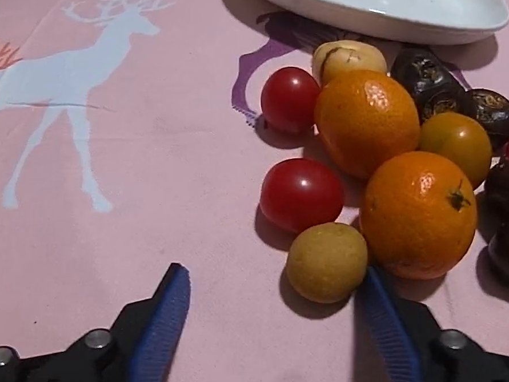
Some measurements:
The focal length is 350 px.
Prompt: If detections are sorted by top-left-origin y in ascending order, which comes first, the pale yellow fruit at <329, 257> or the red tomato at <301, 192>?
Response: the red tomato

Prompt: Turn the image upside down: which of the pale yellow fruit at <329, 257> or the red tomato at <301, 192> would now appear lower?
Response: the red tomato

